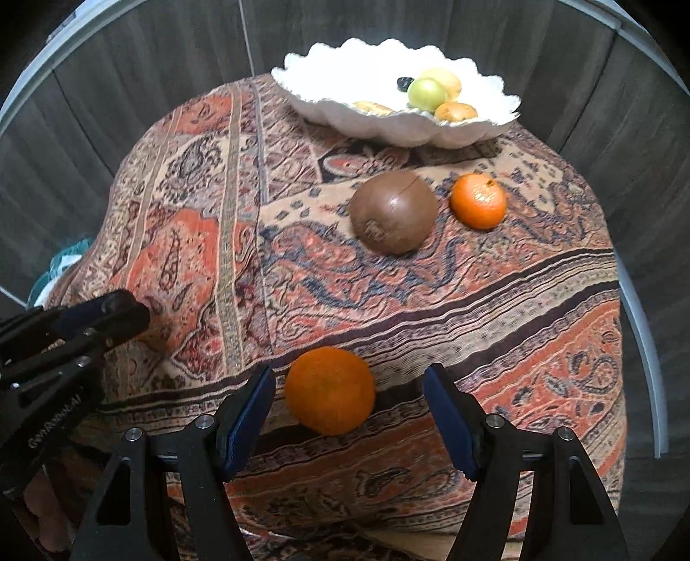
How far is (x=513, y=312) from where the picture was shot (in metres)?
0.17

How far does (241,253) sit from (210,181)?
10.2 centimetres

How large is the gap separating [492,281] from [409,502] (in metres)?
0.16

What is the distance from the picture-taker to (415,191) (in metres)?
0.15

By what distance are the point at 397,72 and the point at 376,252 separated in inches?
12.98

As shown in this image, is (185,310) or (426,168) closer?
(185,310)

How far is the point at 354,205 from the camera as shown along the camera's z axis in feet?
0.54

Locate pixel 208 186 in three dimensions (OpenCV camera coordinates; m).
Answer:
(-0.135, -0.106, 0.214)

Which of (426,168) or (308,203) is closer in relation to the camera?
(308,203)

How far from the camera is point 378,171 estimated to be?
0.724ft

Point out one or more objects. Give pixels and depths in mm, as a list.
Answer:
- green fruit (427, 94): 232 mm
- smaller orange (479, 201): 173 mm
- big brown fruit (393, 212): 150 mm

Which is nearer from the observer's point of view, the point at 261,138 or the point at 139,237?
the point at 139,237

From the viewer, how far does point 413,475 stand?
12.8 cm

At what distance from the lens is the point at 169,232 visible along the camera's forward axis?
19.2 cm

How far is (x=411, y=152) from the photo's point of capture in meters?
0.24

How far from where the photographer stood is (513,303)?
17.1cm

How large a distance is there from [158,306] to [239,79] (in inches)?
18.18

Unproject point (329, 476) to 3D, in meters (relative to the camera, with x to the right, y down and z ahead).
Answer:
(-0.011, 0.103, 0.127)
